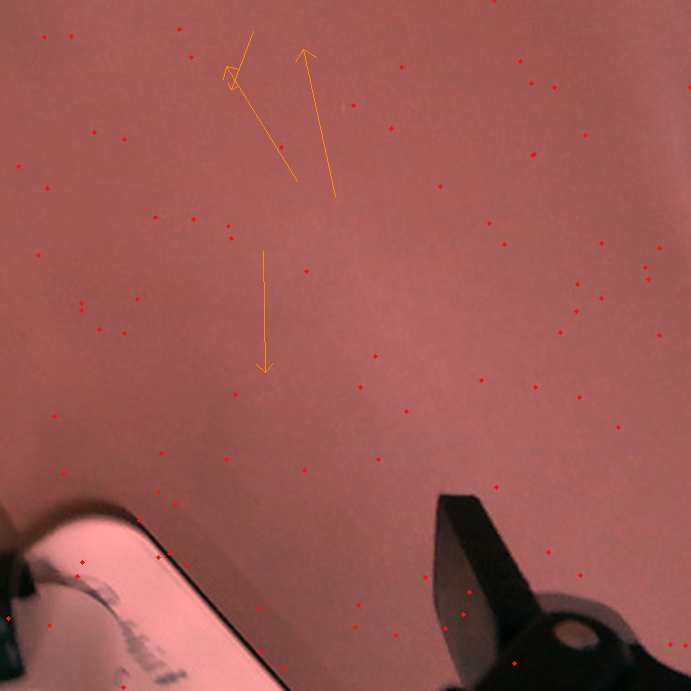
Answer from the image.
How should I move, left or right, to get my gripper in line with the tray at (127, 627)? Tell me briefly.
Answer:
Left!
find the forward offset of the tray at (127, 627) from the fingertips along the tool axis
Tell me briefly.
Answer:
0.257 meters or so.
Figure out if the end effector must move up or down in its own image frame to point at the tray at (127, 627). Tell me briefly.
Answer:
It's down.
